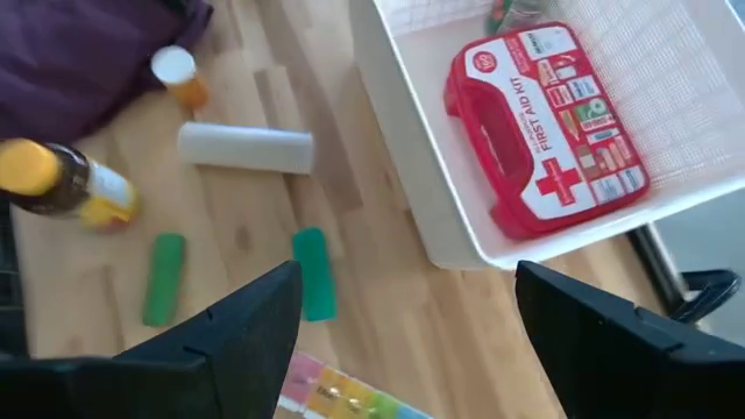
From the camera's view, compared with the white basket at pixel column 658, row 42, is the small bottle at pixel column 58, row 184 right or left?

left

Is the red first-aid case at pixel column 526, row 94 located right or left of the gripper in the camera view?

right

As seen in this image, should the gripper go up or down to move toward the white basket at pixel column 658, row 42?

up

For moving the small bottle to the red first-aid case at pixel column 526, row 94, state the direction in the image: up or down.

up

